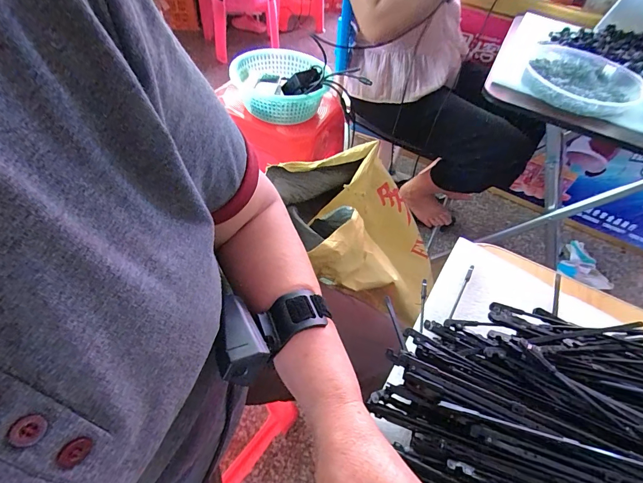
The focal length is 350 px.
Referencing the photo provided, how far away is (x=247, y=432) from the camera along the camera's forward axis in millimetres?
892

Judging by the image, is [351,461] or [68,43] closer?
[68,43]

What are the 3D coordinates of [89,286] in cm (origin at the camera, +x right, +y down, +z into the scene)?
(-10.5, 2.1, 15.8)

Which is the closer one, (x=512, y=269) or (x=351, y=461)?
(x=351, y=461)

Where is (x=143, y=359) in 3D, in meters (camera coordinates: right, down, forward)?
(-0.094, 0.062, 0.183)

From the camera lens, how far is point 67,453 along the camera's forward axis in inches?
6.16

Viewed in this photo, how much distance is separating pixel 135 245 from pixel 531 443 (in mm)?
279

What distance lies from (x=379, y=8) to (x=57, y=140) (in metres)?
0.88

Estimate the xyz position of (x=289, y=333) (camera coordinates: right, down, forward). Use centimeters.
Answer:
(-2.5, 7.1, 27.0)

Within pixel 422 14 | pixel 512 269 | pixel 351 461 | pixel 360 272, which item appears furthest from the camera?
pixel 422 14

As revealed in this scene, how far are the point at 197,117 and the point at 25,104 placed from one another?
0.322 ft

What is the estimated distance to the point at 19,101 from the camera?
5.40 inches

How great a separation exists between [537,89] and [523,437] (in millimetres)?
684

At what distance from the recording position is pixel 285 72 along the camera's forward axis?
3.108 feet

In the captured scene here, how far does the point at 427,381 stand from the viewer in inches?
10.09

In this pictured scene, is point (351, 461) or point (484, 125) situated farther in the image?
point (484, 125)

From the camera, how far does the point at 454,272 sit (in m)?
0.36

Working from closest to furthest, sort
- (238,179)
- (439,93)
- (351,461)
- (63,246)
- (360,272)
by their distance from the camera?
(63,246), (351,461), (238,179), (360,272), (439,93)

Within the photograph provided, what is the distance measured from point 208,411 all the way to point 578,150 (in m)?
1.50

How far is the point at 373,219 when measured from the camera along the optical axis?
2.638 ft

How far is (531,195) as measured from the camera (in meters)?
1.50

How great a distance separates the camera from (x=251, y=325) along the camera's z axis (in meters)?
0.27

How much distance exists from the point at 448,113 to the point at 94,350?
0.99m
